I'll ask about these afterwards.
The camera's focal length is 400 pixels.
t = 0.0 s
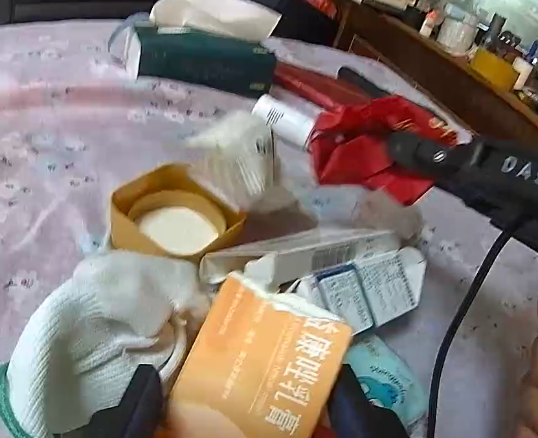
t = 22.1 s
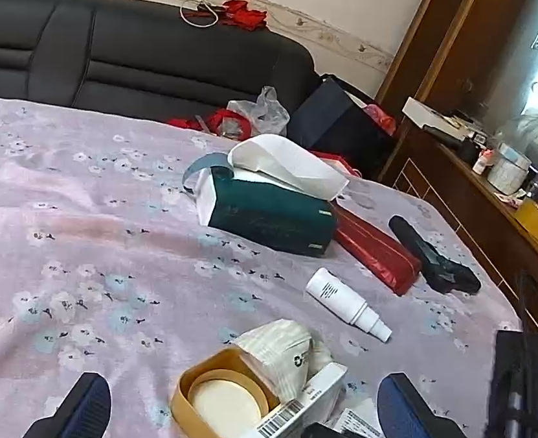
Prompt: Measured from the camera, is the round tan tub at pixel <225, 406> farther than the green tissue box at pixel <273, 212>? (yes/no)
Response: No

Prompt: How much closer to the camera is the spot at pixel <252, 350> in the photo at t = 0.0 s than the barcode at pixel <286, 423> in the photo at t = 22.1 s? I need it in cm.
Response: 10.2 centimeters

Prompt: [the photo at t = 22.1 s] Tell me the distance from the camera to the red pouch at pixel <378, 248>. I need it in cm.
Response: 51.3 centimeters

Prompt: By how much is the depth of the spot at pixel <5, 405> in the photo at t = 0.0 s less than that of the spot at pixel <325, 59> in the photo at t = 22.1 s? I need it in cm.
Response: 153.6 centimeters

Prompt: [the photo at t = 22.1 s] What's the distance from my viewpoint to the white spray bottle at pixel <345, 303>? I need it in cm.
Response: 38.3 centimeters

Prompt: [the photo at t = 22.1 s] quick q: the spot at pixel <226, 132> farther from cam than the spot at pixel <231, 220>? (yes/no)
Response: Yes

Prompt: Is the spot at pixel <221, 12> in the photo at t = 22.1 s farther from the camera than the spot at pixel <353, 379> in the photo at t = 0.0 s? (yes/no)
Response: Yes

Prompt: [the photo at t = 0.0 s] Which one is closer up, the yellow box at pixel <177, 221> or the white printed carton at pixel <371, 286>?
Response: The white printed carton

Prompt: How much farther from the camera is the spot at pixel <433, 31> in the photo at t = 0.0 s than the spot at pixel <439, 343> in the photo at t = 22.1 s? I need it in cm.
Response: 47.9 centimeters

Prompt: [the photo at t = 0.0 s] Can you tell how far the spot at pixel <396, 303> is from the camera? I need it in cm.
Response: 20.3 centimeters

